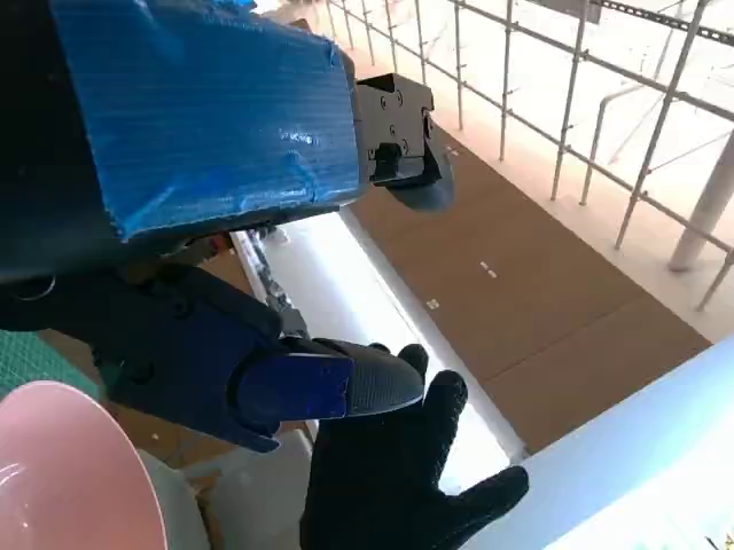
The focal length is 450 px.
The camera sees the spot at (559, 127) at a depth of 2.90 m.
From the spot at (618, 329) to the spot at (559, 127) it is 1.52 m.
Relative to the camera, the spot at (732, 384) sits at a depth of 1.23 m.
